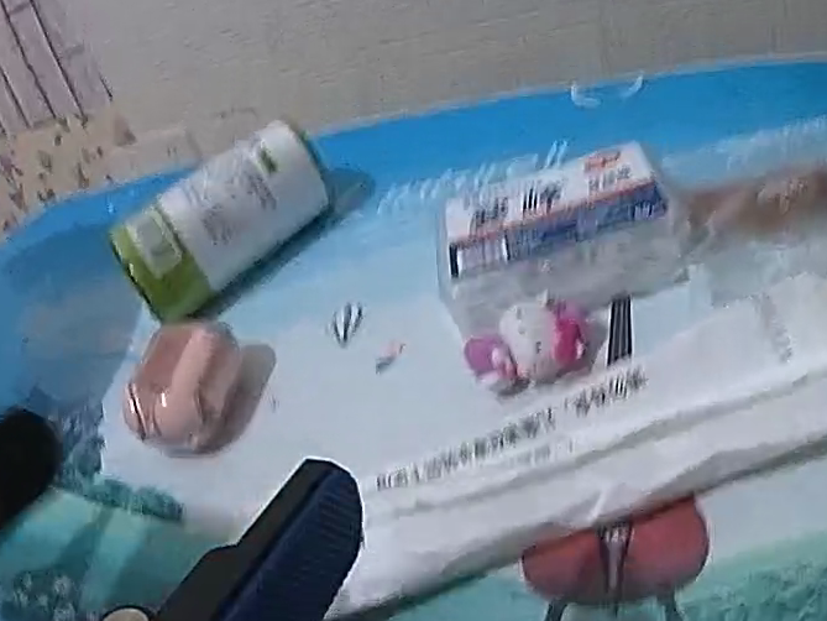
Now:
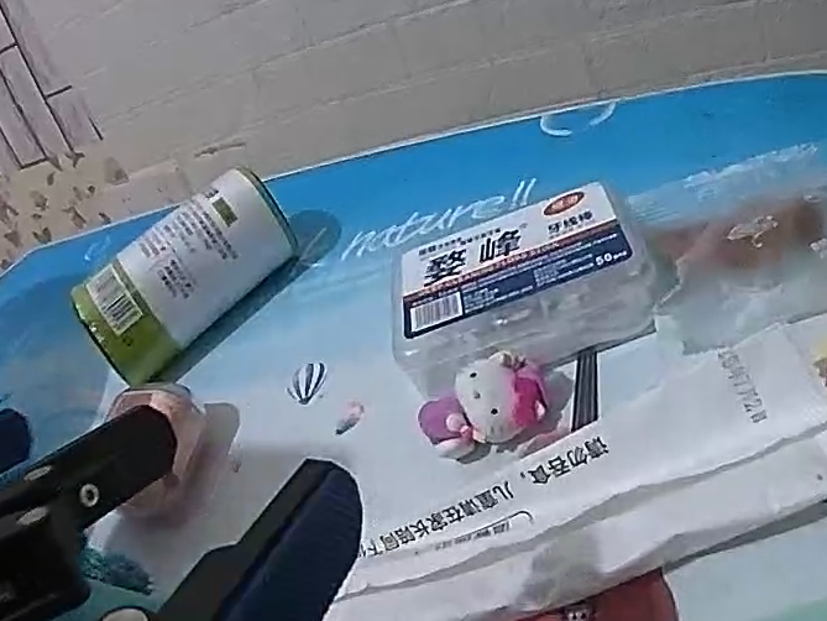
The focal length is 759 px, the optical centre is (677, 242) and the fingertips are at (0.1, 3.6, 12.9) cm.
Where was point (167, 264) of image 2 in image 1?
[208, 209]
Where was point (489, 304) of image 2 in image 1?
[532, 250]
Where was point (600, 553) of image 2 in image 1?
[638, 475]
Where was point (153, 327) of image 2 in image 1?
[191, 270]
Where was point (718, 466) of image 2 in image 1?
[748, 399]
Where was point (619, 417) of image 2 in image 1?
[656, 354]
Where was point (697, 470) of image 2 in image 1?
[729, 402]
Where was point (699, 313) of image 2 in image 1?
[728, 266]
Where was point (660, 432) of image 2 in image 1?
[694, 368]
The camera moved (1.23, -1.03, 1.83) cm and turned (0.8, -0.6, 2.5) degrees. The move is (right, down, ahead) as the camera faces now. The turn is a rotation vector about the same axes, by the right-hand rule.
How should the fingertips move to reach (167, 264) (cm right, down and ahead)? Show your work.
In image 1: (208, 209)
Lens distortion: too large to triangulate
Depth ≈ 24.0 cm
Right of the camera ≈ -19.3 cm
Down from the camera ≈ 0.8 cm
Offset = (right, down, depth) - fingertips = (-19.3, 0.8, 24.0) - (0.1, 3.6, 12.9) = (-19.4, -2.8, 11.1) cm
Would the fingertips close on that exact spot? no
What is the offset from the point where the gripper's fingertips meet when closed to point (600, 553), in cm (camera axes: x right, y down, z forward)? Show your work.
In image 1: (638, 475)
Lens distortion: too large to triangulate
Depth ≈ 15.2 cm
Right of the camera ≈ -1.7 cm
Down from the camera ≈ 6.6 cm
Offset = (right, down, depth) - fingertips = (-1.7, 6.6, 15.2) - (0.1, 3.6, 12.9) = (-1.8, 3.0, 2.3) cm
Would the fingertips close on that exact spot? no
